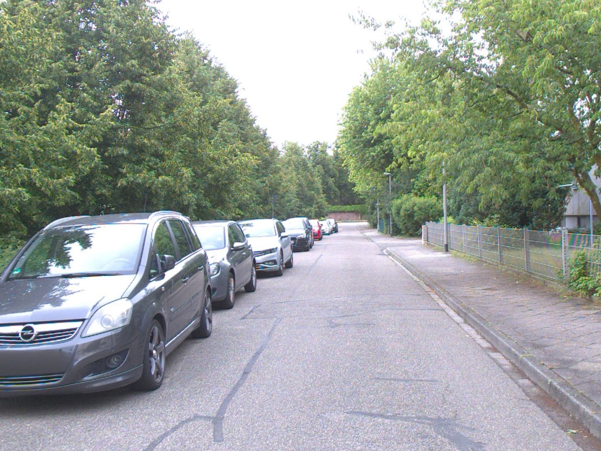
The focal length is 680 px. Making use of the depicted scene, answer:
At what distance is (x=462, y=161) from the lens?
12.4 m

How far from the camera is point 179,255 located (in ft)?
25.4

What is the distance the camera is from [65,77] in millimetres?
17222

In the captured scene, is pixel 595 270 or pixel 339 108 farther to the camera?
pixel 339 108

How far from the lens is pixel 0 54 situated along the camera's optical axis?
9328mm

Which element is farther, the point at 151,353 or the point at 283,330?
the point at 283,330

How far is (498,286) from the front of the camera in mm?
12930

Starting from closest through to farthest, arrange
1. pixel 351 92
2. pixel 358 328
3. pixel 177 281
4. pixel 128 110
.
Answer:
pixel 177 281 < pixel 358 328 < pixel 128 110 < pixel 351 92

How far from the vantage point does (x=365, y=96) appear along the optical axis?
5436cm

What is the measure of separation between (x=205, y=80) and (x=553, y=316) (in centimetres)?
2616

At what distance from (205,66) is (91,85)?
16.5 meters

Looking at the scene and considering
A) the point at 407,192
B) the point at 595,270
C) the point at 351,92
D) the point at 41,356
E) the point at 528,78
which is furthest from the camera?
the point at 351,92

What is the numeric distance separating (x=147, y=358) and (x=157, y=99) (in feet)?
45.0

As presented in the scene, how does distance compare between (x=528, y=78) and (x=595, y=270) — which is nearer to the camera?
(x=595, y=270)

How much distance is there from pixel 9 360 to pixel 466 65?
1114 centimetres

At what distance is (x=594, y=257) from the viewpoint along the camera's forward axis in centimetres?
1057

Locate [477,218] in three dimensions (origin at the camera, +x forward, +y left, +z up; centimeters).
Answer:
(2215, -577, 23)

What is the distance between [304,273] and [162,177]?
437 centimetres

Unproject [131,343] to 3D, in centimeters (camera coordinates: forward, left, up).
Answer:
(572, 142, -94)

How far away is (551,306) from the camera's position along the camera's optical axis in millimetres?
10060

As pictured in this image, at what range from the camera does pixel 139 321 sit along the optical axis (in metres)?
5.99

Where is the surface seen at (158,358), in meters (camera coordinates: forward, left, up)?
(6.37, 1.33, -1.18)

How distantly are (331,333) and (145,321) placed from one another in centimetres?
343
